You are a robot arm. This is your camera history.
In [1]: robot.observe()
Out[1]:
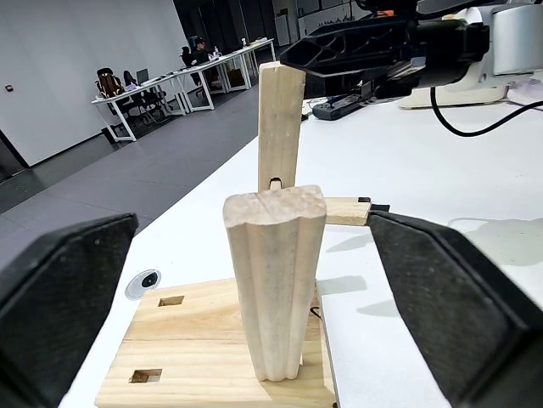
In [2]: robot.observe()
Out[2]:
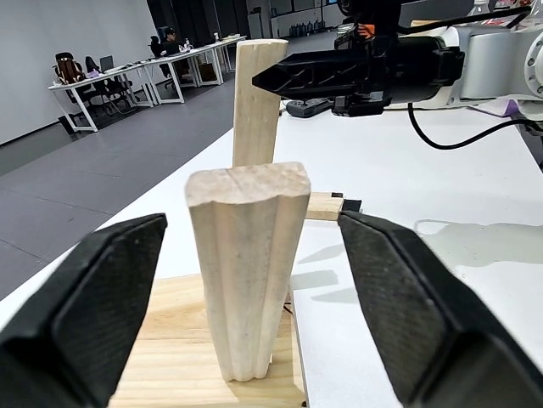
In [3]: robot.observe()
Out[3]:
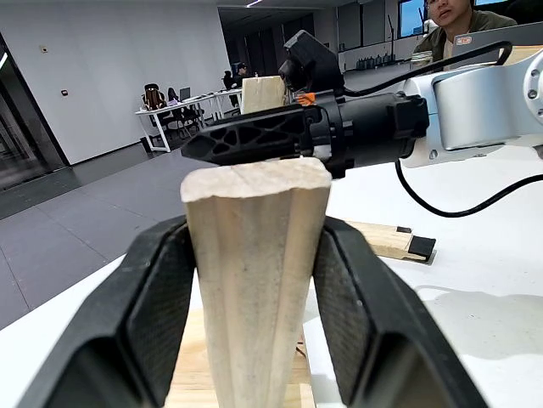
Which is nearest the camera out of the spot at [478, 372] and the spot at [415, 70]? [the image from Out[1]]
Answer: the spot at [478, 372]
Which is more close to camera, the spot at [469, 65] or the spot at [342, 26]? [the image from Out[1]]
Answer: the spot at [342, 26]
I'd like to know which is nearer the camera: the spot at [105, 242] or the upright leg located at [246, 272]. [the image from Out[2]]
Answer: the spot at [105, 242]
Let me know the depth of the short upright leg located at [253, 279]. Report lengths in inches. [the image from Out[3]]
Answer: 3 inches
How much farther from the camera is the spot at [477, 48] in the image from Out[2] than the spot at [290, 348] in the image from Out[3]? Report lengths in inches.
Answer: 5 inches
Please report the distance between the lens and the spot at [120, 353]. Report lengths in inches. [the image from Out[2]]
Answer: 3 inches
